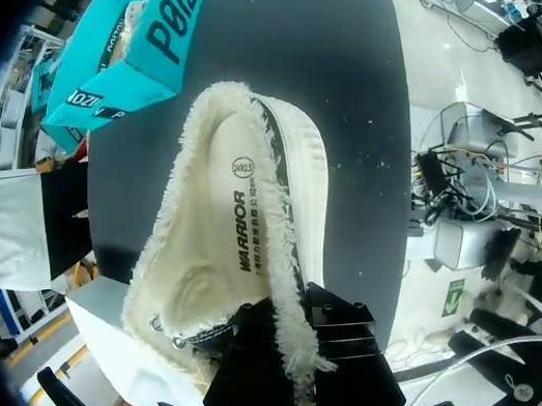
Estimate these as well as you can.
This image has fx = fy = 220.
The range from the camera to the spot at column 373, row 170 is 29.6 cm.
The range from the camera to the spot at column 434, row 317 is 100.7 cm.
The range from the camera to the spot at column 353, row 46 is 27.8 cm.
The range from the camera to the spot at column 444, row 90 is 84.2 cm.
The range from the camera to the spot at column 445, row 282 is 97.3 cm.
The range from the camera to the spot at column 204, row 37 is 31.5 cm.
